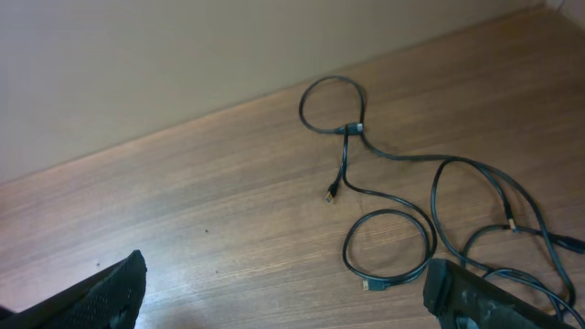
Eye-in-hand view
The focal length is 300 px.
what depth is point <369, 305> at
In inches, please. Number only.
15.3
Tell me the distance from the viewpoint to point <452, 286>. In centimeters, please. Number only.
8.2
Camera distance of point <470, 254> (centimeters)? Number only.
39.0
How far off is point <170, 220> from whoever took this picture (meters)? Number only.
0.546
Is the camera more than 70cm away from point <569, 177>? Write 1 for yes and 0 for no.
0
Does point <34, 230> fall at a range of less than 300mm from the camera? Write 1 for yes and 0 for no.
0
